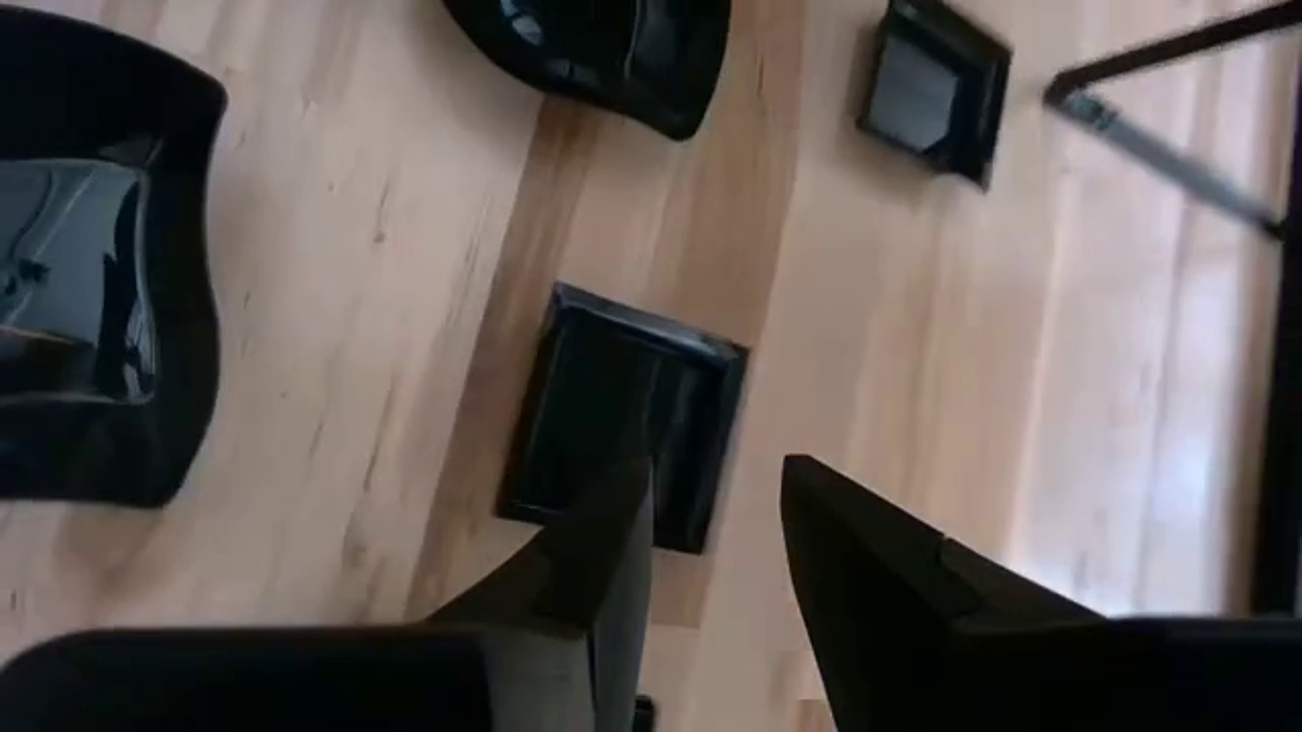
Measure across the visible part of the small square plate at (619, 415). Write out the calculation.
Real span ≈ 6.5 cm
Opposite edges: (524, 398), (728, 449)
Span in the image = √((728 − 524)² + (449 − 398)²) = 210 px
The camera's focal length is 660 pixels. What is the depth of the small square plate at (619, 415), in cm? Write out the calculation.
Distance from the camera = focal length × real span ÷ span in the image = 660 × 6.5 ÷ 210 = 20.4 cm
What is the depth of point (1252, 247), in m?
0.35
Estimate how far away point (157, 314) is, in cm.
13.4
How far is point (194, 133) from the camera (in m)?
0.14
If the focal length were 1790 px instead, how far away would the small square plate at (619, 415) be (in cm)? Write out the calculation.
Distance from the camera = focal length × real span ÷ span in the image = 1790 × 6.5 ÷ 210 = 55.4 cm
